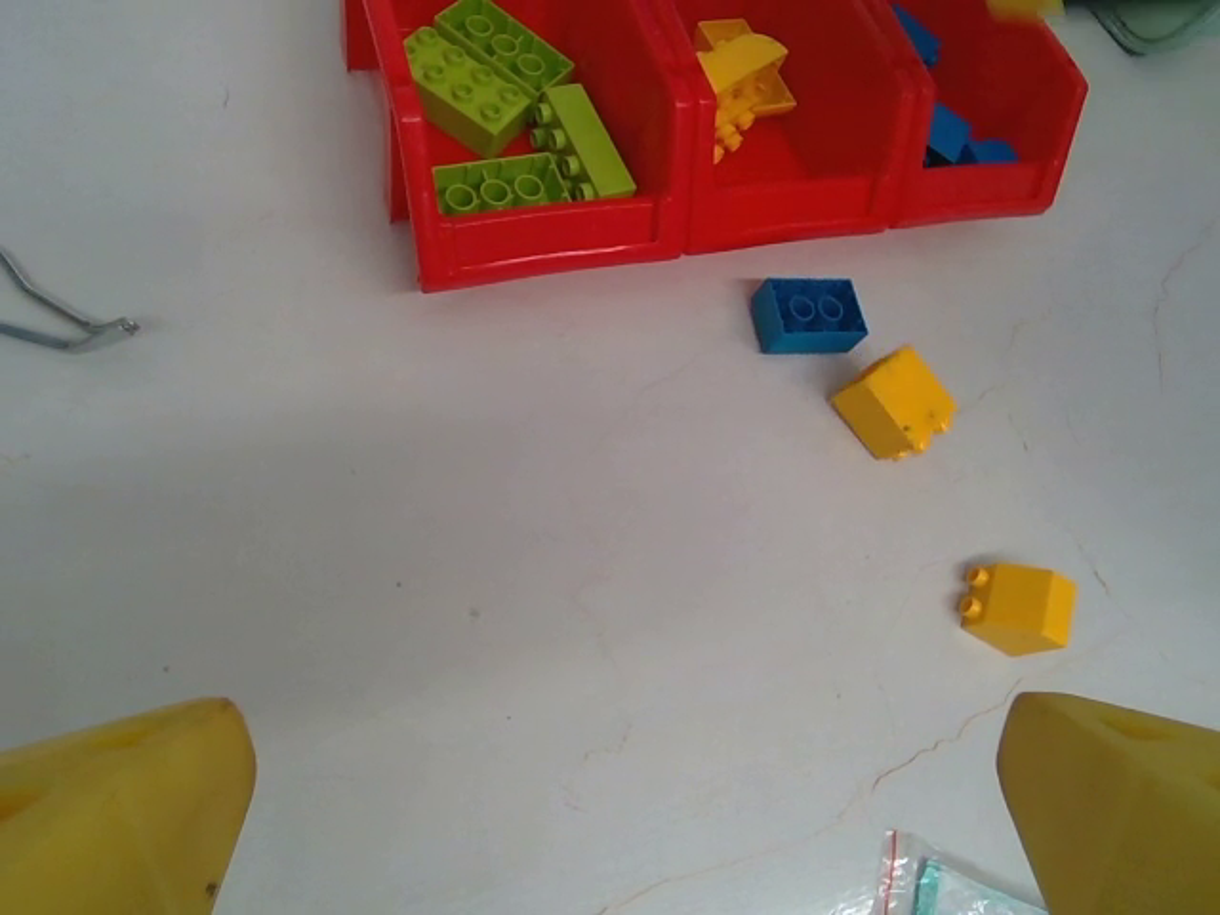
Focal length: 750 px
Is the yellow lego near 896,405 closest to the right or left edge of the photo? Right
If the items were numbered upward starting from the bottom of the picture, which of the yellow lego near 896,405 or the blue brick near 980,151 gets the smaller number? The yellow lego
